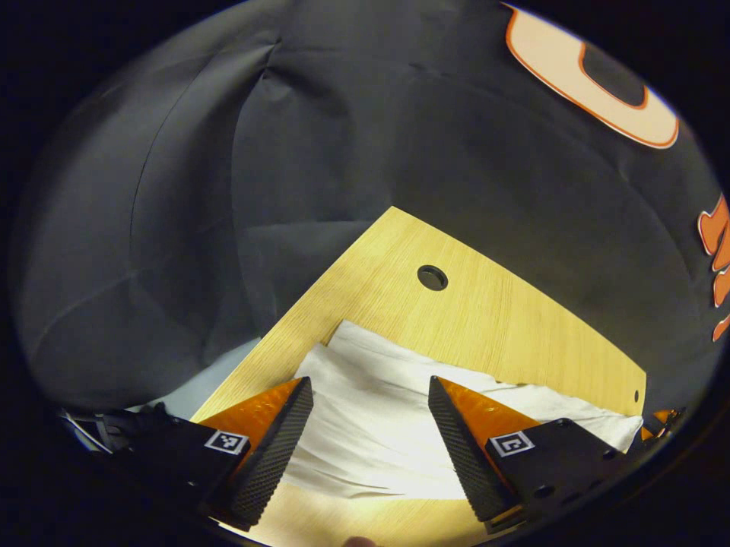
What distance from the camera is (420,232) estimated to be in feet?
1.51

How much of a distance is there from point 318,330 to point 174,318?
439mm

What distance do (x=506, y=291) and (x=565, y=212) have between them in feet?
0.70

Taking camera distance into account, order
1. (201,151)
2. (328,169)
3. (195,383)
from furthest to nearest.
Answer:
(195,383)
(328,169)
(201,151)

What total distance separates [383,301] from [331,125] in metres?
0.33

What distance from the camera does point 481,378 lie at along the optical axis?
281mm

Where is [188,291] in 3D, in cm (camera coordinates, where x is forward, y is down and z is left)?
(44.5, 4.3, 40.1)

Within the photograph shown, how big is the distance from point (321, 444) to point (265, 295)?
1.429 feet

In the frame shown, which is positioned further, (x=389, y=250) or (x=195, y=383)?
(x=195, y=383)

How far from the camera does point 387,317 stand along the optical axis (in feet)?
1.07

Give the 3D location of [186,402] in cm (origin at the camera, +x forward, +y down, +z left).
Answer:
(62.7, 56.4, 70.5)

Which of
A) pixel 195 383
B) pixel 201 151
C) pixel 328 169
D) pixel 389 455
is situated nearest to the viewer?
pixel 389 455

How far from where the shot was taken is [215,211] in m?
0.38

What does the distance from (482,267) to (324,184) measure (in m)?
0.36

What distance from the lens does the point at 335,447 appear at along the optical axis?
197mm

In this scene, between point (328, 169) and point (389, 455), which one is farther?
point (328, 169)

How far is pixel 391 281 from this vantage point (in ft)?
1.22

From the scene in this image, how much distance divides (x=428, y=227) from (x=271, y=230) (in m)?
0.32

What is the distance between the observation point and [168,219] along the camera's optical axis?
0.31 m

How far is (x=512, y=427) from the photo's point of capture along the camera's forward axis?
0.222ft

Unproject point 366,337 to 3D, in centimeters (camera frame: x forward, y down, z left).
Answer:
(29.5, 9.1, -0.2)

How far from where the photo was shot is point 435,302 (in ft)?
1.19

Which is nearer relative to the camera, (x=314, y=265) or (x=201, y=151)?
(x=201, y=151)
